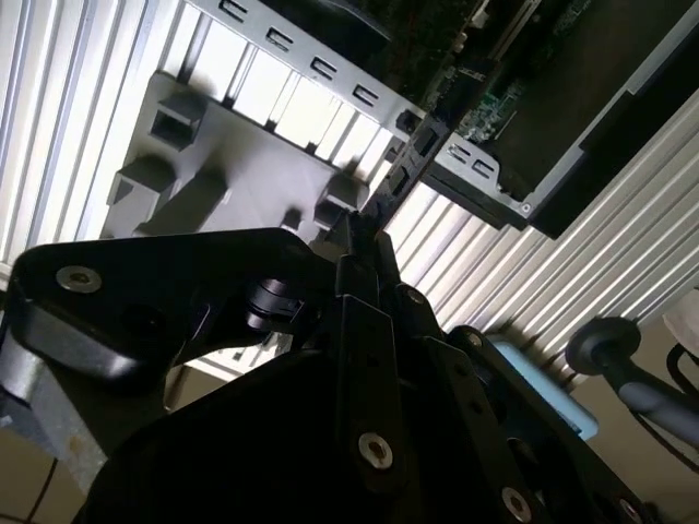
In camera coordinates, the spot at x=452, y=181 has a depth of 23.9 cm.
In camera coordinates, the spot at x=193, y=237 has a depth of 9.4 cm.
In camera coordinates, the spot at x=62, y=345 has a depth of 6.5 cm.
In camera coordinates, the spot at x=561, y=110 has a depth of 26.3 cm.
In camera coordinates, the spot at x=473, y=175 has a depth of 21.5 cm.
